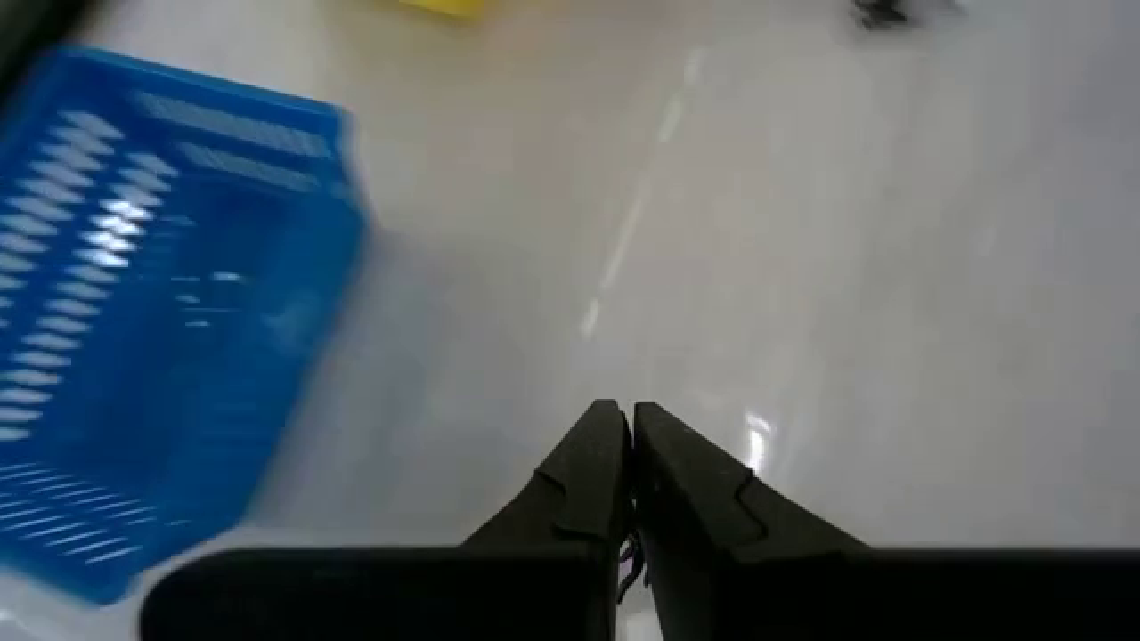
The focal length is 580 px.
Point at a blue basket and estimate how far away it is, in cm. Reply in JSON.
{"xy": [184, 216], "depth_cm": 23.9}
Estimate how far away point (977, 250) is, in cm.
21.6
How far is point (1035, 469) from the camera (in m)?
0.19
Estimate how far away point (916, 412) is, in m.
0.20
